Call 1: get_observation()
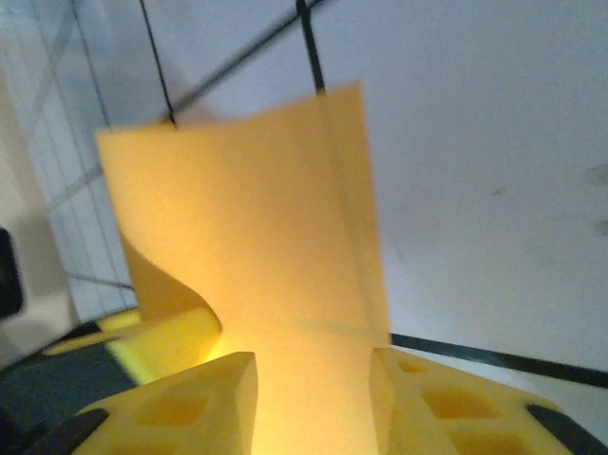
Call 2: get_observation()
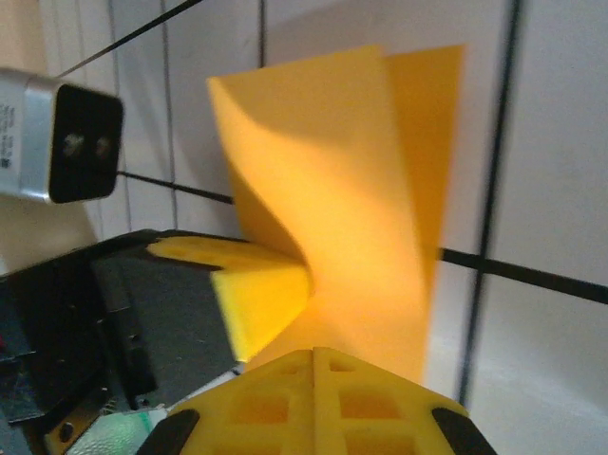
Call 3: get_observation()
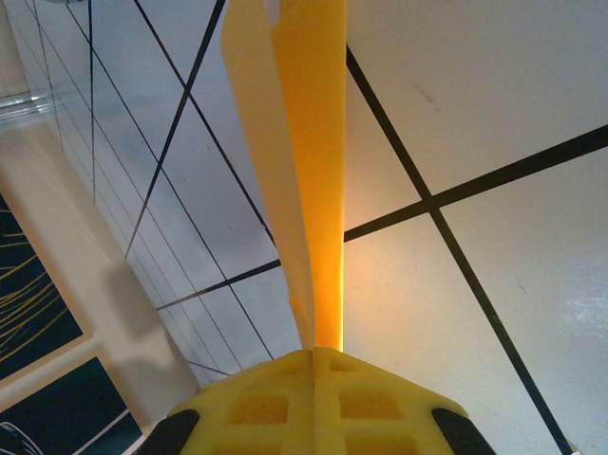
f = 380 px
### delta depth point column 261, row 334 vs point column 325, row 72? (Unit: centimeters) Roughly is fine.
16

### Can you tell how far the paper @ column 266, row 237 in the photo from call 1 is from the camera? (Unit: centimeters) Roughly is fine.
15

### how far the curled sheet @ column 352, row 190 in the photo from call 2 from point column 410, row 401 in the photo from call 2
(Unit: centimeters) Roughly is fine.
7

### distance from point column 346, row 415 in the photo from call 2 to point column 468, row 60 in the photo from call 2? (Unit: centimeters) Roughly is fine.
9

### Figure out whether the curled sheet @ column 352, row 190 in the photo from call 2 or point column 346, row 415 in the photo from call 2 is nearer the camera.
point column 346, row 415 in the photo from call 2

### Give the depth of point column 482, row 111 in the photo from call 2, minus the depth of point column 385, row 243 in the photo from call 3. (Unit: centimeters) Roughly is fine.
-4

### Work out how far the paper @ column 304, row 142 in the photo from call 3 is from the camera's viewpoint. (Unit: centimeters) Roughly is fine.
13

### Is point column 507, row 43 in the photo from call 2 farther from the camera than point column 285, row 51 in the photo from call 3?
No.

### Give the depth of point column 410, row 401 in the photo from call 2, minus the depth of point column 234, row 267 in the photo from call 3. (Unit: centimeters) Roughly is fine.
-19

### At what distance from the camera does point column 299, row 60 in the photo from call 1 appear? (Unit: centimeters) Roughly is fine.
11

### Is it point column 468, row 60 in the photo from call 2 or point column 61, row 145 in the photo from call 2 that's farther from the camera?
point column 61, row 145 in the photo from call 2

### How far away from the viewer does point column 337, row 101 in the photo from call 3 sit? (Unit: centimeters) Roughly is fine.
11

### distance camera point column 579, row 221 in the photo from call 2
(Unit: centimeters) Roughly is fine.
8

